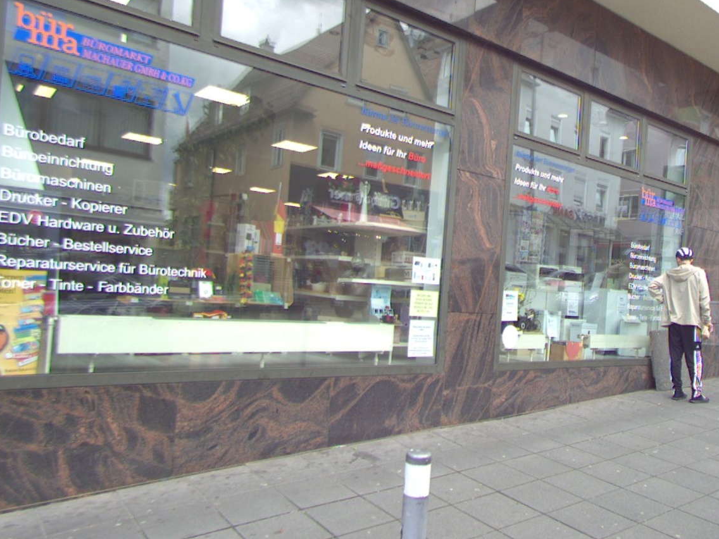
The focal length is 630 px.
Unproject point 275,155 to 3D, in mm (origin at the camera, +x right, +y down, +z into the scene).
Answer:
(-1472, -1999, 11762)

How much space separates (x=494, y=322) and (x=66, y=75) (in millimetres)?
3757

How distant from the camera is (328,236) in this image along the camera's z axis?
6.97 m

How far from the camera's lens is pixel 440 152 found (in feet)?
18.5

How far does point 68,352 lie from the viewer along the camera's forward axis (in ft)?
13.4

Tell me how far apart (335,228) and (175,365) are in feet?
8.72

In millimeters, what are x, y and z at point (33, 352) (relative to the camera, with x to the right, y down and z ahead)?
(-1863, 462, 3921)

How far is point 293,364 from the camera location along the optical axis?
16.1 ft

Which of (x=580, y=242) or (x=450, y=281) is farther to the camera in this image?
(x=580, y=242)

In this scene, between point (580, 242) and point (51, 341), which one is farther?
point (580, 242)

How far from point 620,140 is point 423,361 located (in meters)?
4.98

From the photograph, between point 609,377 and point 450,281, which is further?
point 609,377

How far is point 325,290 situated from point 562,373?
2.52 m

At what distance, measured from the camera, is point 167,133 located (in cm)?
656

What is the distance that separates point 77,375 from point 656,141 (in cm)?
740

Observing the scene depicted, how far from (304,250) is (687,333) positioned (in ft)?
14.6

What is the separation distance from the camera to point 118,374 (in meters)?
3.99

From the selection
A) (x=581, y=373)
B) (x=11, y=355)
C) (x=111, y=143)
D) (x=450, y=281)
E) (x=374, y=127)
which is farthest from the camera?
(x=111, y=143)

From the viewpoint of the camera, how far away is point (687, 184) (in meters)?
7.40

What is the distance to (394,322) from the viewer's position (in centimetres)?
523

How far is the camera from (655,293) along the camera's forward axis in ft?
22.4

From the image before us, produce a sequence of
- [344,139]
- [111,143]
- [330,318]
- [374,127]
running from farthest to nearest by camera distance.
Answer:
[111,143] → [344,139] → [330,318] → [374,127]

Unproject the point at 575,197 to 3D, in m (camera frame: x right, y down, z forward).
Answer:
(3.84, -1.25, 10.81)
